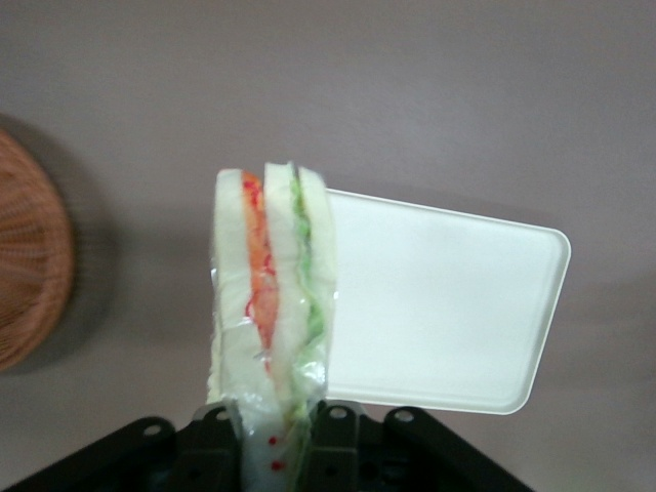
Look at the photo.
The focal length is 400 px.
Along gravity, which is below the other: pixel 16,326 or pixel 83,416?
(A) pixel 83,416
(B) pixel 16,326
A
